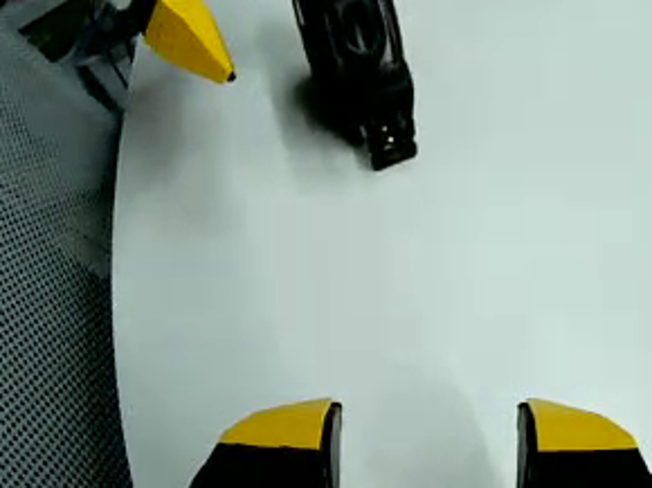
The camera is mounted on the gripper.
Distance of the spot at pixel (169, 239) from the lens? In millimetres, please.
236
Tell me: the spot at pixel (223, 32) or the spot at pixel (131, 205), which is nearer the camera?
spot at pixel (131, 205)
How far is it from the spot at pixel (320, 248) over to the spot at pixel (513, 203)? In millimetres, please.
89
Pick the nearer of the spot at pixel (257, 183) and the spot at pixel (246, 354).
spot at pixel (246, 354)
what is distance of the spot at pixel (513, 203) to the camera
In millimetres, please.
201
